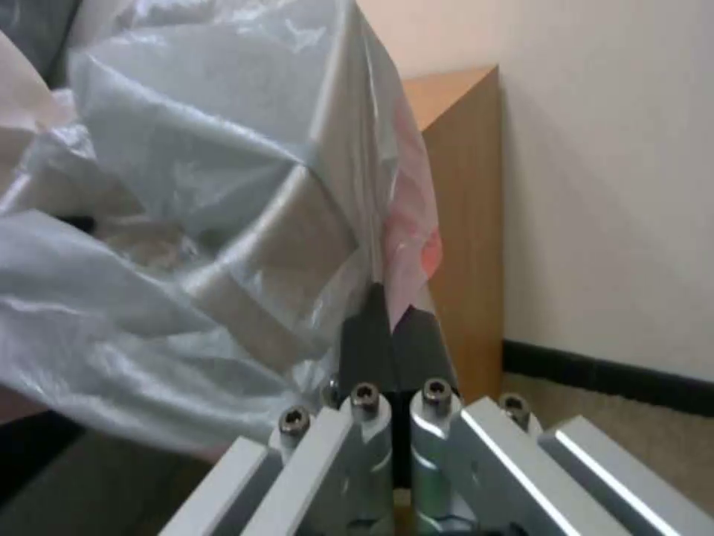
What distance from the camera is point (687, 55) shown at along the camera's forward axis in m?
0.432

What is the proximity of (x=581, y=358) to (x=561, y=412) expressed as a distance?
0.262ft

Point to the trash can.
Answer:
(290, 246)

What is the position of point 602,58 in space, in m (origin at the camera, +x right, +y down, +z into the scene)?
(0.324, -0.209, 0.477)

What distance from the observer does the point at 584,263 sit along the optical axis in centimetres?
58.1

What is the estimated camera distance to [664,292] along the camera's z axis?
532mm

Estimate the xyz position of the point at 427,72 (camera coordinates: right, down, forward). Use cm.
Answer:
(11.7, -24.8, 61.0)

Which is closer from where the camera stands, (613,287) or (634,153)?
(634,153)

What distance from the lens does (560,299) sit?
0.625 m

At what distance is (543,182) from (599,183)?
0.075 m

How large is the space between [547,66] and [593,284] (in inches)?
10.66

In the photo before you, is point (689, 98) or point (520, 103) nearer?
point (689, 98)

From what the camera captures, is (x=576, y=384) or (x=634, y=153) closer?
(x=634, y=153)

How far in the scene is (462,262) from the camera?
46.7cm

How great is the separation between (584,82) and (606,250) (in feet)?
0.641

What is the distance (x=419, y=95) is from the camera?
477 mm

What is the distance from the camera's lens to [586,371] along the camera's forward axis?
64.0 cm

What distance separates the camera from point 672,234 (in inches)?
19.77
